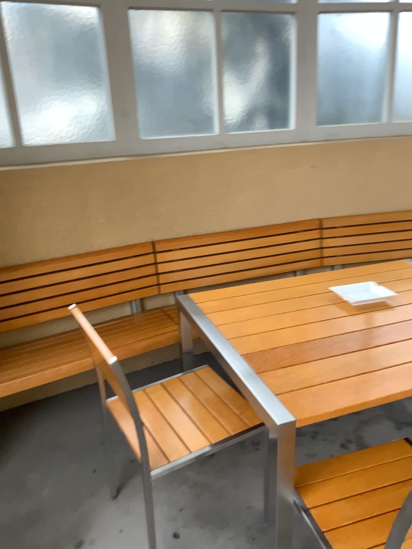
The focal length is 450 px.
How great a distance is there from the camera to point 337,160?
2.84 meters

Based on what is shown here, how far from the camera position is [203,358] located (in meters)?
2.56

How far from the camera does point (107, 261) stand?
7.98 feet

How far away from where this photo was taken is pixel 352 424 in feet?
7.09

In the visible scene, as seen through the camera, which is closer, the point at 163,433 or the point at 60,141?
the point at 163,433

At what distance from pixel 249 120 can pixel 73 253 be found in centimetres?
134

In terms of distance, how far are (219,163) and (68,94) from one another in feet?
2.89

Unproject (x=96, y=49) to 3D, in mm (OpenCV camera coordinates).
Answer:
(-559, -1129, 2332)

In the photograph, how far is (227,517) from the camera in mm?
1709

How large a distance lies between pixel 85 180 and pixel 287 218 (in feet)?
4.17

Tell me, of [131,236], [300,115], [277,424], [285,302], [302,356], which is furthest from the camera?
[300,115]

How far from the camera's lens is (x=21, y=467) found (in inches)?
79.1

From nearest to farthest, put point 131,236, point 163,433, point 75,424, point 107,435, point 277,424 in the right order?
point 277,424 → point 163,433 → point 107,435 → point 75,424 → point 131,236

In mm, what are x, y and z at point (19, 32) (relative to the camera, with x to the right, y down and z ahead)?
(-882, -1122, 2150)

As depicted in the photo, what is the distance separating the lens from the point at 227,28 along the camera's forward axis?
258 centimetres

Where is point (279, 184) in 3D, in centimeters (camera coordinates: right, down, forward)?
(45, -52, 278)

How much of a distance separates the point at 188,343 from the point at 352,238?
1.51m

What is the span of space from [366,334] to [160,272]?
1.34 m

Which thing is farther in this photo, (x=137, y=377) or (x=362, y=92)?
(x=362, y=92)

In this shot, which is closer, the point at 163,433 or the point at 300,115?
the point at 163,433

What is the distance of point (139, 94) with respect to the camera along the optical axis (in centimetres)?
251

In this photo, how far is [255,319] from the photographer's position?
5.37 ft

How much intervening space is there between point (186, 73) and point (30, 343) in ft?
5.61
